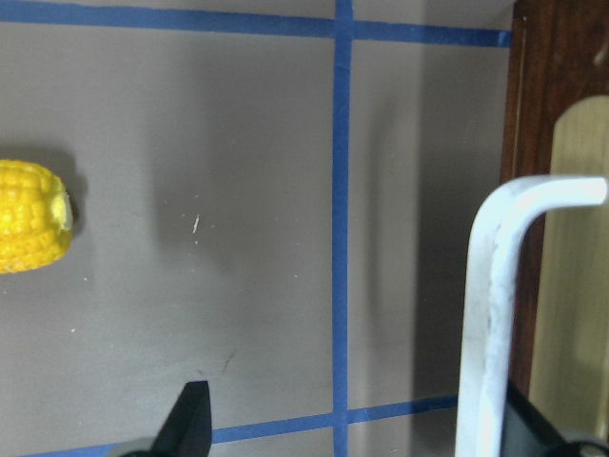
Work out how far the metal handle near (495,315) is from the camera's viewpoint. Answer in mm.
140 mm.

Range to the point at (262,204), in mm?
250 mm.

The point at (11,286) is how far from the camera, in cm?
22.8 cm.

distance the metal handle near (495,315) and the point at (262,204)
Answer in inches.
5.7 in.

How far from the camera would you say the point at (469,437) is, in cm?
14.8 cm.

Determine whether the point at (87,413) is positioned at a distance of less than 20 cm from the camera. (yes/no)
No.

